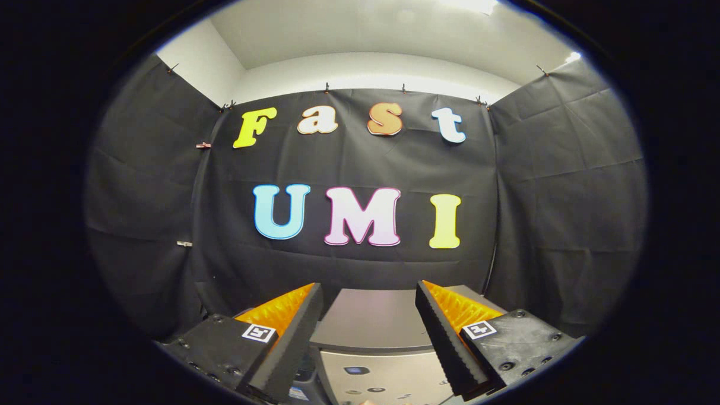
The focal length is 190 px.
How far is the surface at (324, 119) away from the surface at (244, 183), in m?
I'd say 0.632 meters.
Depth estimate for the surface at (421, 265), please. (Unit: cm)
Estimated at 84.1 centimeters.
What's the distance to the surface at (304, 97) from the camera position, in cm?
Somewhere near 108.9 centimeters.
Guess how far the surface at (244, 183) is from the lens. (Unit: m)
About 0.979 meters from the camera.
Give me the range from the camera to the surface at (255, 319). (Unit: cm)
The surface at (255, 319) sits about 8.1 centimeters away.
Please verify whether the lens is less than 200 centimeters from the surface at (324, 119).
Yep
